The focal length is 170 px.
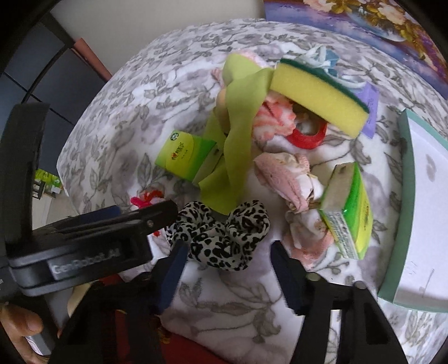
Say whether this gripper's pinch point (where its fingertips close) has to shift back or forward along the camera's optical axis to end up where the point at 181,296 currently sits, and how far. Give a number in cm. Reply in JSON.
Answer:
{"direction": "forward", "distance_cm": 2.0}

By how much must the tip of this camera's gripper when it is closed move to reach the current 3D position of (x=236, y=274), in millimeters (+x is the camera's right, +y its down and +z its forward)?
(7, 32, 13)

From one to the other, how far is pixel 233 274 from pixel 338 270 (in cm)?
9.6

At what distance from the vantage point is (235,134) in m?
0.126

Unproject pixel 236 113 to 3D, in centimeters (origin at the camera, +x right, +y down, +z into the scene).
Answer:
(0.8, -7.0, 13.1)

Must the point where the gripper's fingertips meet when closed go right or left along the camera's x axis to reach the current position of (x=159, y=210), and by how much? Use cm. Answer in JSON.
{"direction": "left", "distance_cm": 5.0}

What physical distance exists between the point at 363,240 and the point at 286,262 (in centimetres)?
6.6

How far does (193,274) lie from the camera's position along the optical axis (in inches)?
6.05

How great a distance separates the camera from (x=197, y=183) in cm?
15.9

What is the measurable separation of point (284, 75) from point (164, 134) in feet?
0.579

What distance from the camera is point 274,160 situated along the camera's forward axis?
101 millimetres

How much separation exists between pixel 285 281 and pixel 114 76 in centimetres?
75.3

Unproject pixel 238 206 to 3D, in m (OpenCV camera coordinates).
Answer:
(0.010, 0.008, 0.144)

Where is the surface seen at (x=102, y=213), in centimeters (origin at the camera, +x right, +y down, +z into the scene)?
(-13.0, 1.7, 14.6)

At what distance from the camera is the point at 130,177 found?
21.5cm

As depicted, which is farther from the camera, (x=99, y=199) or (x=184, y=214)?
(x=99, y=199)

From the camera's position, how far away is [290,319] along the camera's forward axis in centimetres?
11.8

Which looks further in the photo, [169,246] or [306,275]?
[169,246]

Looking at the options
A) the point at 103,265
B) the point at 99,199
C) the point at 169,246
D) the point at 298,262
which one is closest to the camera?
the point at 103,265

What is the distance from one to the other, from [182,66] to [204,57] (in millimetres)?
50

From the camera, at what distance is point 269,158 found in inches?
3.99

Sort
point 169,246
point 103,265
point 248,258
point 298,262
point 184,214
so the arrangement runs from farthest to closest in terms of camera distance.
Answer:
point 169,246 > point 184,214 > point 248,258 > point 298,262 > point 103,265

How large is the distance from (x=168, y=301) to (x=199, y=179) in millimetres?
110

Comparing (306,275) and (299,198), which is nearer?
(306,275)

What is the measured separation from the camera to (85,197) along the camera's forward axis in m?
0.242

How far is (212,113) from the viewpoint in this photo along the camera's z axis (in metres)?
0.187

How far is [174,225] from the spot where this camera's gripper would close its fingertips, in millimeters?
48
